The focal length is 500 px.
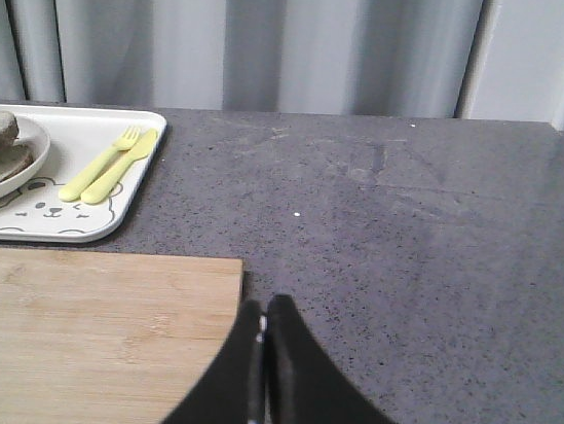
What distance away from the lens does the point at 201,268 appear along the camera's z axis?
0.40 m

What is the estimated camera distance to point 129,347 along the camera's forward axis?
0.33 metres

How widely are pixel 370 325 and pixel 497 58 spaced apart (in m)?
0.45

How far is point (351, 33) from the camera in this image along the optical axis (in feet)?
2.14

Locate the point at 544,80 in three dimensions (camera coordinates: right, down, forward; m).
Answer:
(0.342, -0.171, 0.675)

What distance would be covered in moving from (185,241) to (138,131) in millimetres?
220

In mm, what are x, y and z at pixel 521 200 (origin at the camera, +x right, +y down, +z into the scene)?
(249, -13, 542)

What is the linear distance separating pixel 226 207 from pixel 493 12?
0.42m

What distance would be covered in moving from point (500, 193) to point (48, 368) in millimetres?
459

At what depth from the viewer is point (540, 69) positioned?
26.23 inches

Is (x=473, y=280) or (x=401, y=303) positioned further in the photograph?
(x=473, y=280)

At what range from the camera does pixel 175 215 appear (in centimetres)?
48.6

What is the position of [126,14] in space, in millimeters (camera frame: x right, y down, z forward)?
(-207, -263, 665)

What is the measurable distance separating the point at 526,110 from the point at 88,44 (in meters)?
0.59

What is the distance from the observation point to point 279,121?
67.6 centimetres

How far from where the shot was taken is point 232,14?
64.1cm

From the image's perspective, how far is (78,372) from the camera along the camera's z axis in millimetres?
314

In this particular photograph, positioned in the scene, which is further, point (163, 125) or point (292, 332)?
point (163, 125)

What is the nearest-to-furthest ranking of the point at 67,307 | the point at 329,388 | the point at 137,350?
the point at 329,388
the point at 137,350
the point at 67,307

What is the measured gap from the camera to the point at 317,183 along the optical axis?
54.9 cm

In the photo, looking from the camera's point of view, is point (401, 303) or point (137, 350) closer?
point (137, 350)

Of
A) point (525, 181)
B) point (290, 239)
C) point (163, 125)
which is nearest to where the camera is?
point (290, 239)

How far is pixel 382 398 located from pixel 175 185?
0.30m
